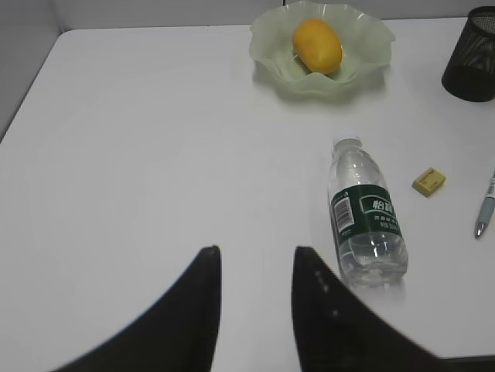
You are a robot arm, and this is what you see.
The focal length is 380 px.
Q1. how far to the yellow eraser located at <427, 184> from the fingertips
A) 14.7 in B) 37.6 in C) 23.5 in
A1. A

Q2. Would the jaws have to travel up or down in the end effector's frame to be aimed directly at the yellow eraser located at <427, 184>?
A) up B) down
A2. B

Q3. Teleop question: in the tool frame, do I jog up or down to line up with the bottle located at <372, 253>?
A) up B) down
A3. B

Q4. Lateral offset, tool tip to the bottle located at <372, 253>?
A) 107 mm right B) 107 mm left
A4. A

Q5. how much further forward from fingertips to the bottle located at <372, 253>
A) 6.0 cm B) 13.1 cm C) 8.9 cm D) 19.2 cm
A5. D

